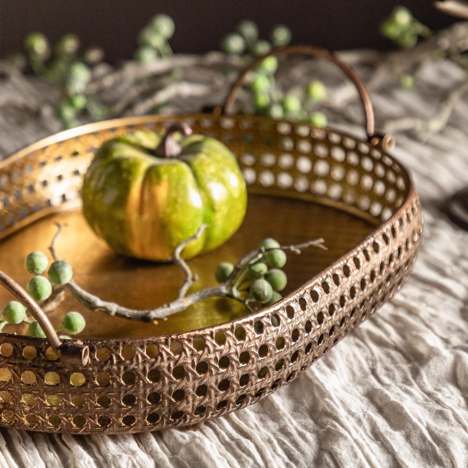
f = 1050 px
**Question:** What would you say the width of the green berry cluster located at (66, 74) is?
**Answer:** 4.9 centimetres

**Question:** How wide is the pumpkin stem where the fingers would close on it?
**Answer:** 1.3 centimetres

**Question:** gripper aperture needed for the artificial pumpkin located at (163, 194)?
**Answer:** 9.2 centimetres

**Question:** The pumpkin stem — how long is it?
**Answer:** 2.4 centimetres

**Question:** The green berry cluster located at (66, 74) is how far from the green berry sprig located at (257, 276)?
**Answer:** 36.9 centimetres

**Question:** In the real world, how long is the green berry cluster located at (66, 74)?
**Answer:** 8.4 centimetres

